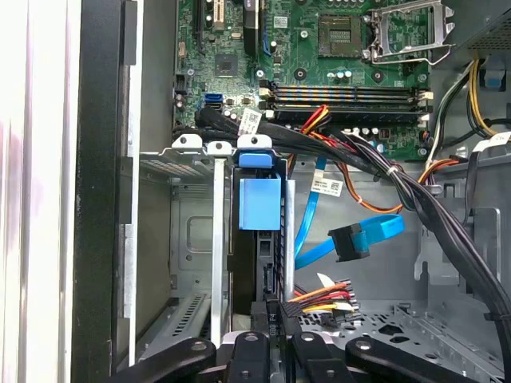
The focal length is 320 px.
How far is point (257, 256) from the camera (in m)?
0.165
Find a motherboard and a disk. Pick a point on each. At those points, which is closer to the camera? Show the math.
Motherboard: at (319, 48), depth: about 30.4 cm
Disk: at (260, 204), depth: about 16.1 cm
Comparison: 16.1 < 30.4
Closer: disk
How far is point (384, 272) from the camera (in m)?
0.317
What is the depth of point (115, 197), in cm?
14.5
